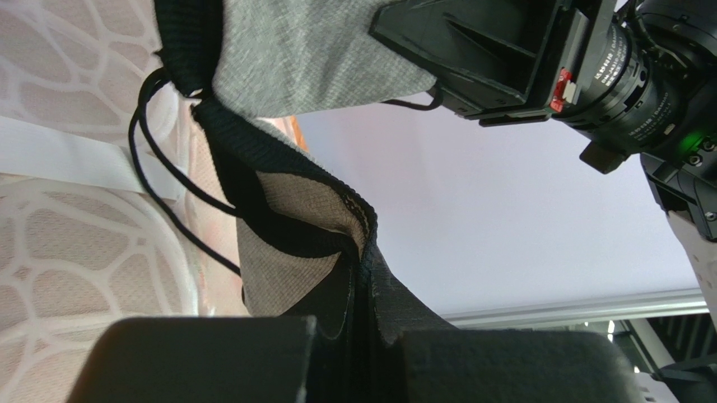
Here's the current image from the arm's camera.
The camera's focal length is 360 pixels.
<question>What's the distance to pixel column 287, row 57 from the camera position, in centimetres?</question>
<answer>Its depth is about 14.8 centimetres.</answer>
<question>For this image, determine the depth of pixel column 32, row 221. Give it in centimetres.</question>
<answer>Somewhere near 16.6 centimetres.</answer>
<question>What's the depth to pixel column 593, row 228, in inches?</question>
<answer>The depth is 23.3 inches.</answer>
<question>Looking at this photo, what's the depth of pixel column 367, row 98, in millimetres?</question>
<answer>Its depth is about 166 millimetres.</answer>
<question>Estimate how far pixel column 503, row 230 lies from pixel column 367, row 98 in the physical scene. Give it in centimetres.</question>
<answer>approx 51.1 centimetres</answer>
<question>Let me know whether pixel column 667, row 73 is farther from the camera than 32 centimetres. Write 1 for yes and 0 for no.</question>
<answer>0</answer>
